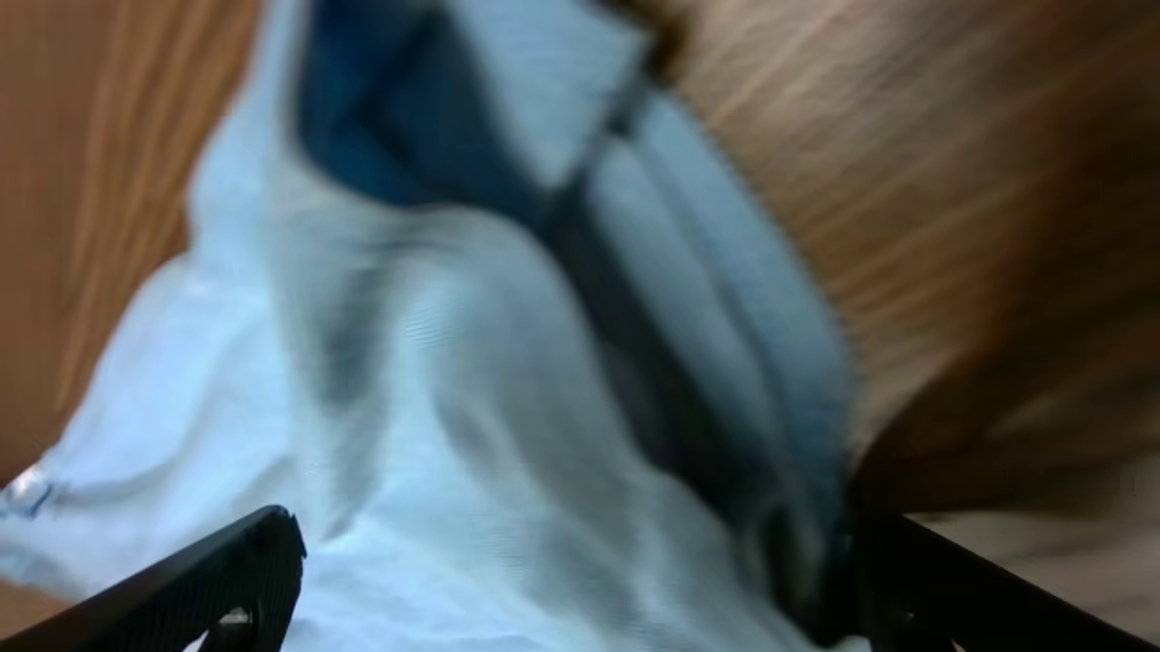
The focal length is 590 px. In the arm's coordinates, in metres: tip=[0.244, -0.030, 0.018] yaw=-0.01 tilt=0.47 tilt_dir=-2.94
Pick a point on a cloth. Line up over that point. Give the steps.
Cloth: pixel (562, 274)
Spot straight below the gripper: (641, 431)
Error right in the image ~ -0.015 m
Error up in the image ~ 0.034 m
Image right, in the arm's axes = (cos(yaw), sin(yaw)) = (cos(-0.01), sin(-0.01)) = (1.000, -0.010)
Image up, in the arm's axes = (-sin(yaw), cos(yaw)) = (0.010, 1.000)
Move = error right * image right + error up * image up = -0.015 * (1.000, -0.010) + 0.034 * (0.010, 1.000) = (-0.015, 0.034) m
Target = tip + move = (0.244, -0.030) + (-0.015, 0.034) = (0.229, 0.004) m
Length of the move = sqrt((-0.015)**2 + 0.034**2) = 0.037 m
Lined up already (within 0.02 m)? 0.037 >= 0.02, so no
